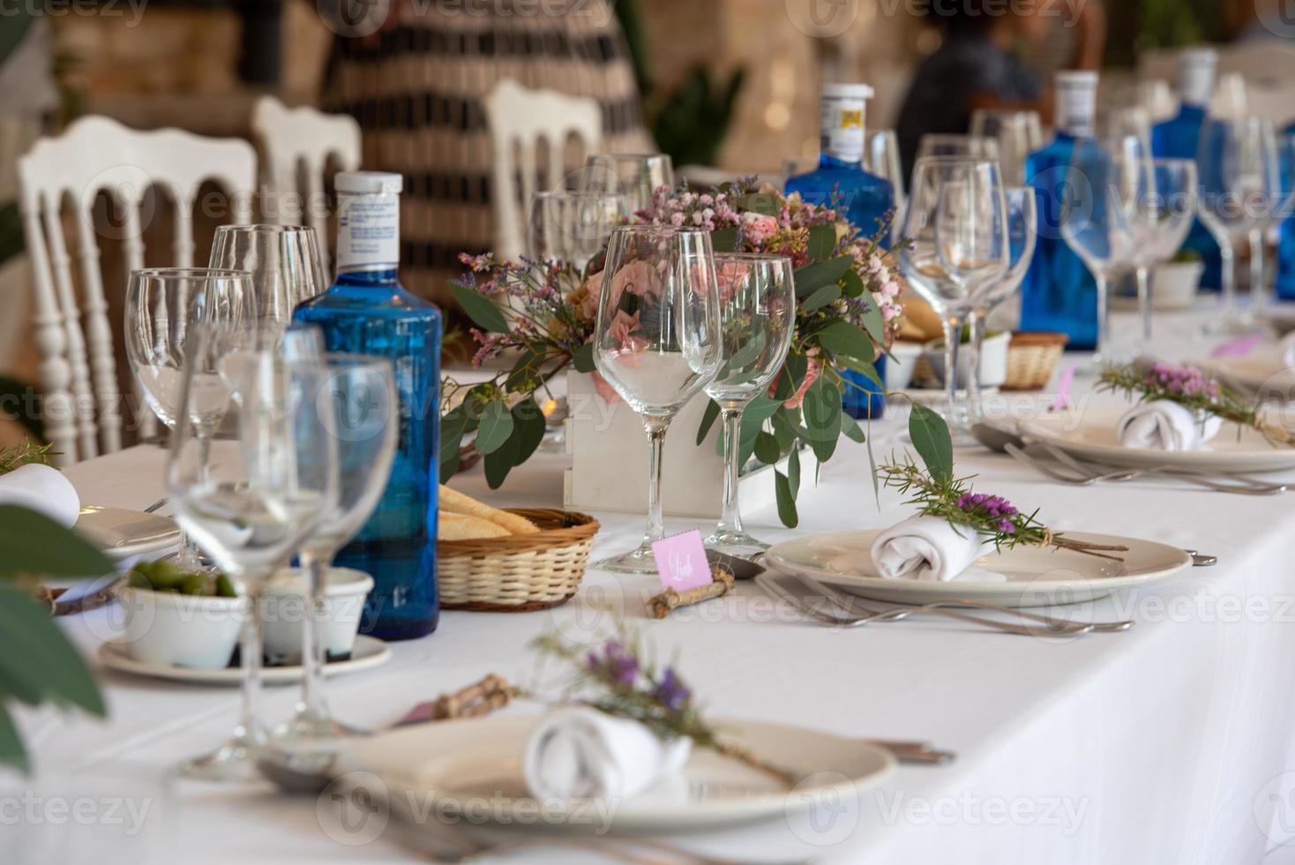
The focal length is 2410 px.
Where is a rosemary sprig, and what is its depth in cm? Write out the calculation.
Location: (979, 510)
Edges: (879, 471), (1122, 560)
Apparent size = √((1122 − 879)² + (560 − 471)²) = 259 px
True size ≈ 17.1 cm
Distance from the camera = focal length × true size ÷ apparent size = 2410 × 17.1 ÷ 259 = 159.1 cm
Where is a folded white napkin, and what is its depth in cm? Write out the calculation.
Location: (596, 756)
Edges: (523, 756), (686, 756)
Apparent size = 686 − 523 = 163 px
True size ≈ 7.8 cm
Distance from the camera = focal length × true size ÷ apparent size = 2410 × 7.8 ÷ 163 = 115.3 cm
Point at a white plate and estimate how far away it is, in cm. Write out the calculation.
Location: (657, 808)
Edges: (354, 762), (879, 781)
Apparent size = √((879 − 354)² + (781 − 762)²) = 525 px
True size ≈ 25.9 cm
Distance from the camera = focal length × true size ÷ apparent size = 2410 × 25.9 ÷ 525 = 118.9 cm
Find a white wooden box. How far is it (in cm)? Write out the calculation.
Location: (625, 462)
Edges: (569, 438), (807, 479)
Apparent size = √((807 − 569)² + (479 − 438)²) = 242 px
True size ≈ 18.7 cm
Distance from the camera = focal length × true size ÷ apparent size = 2410 × 18.7 ÷ 242 = 186.2 cm
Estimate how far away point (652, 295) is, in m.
1.531
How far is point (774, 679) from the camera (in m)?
1.397
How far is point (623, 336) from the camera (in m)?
1.543
